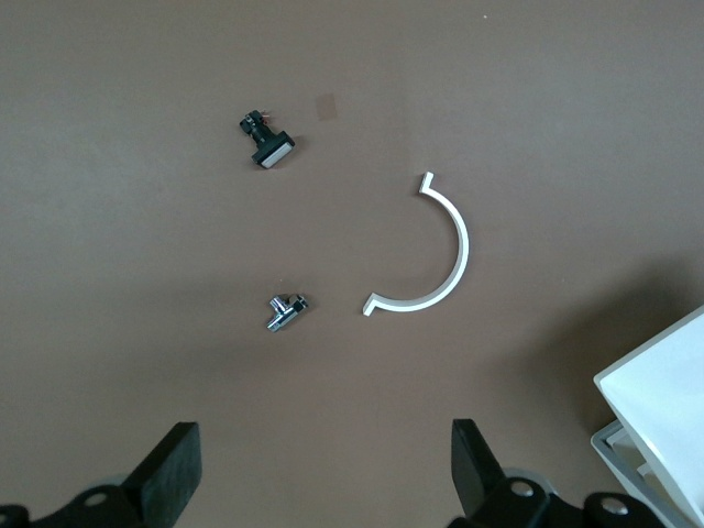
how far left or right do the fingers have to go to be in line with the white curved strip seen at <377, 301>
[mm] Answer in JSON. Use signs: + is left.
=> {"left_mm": -38}
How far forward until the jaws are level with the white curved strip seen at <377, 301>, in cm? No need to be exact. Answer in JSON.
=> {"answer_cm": 38}
